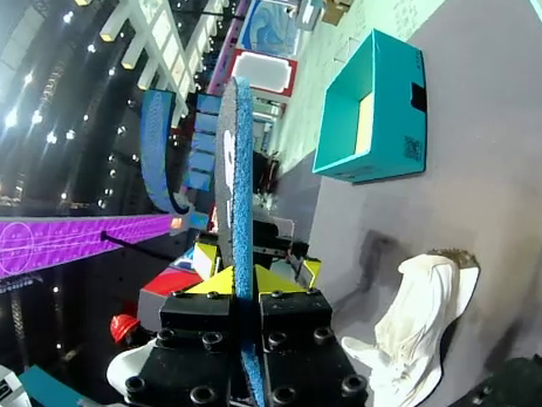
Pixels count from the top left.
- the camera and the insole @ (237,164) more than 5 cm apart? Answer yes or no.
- Yes.
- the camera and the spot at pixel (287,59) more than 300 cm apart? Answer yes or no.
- Yes.
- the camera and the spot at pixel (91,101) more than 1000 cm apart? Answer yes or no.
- No.
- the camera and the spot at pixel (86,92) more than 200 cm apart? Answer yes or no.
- Yes.
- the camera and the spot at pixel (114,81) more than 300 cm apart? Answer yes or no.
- Yes.
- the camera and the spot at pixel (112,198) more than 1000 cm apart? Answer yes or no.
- No.
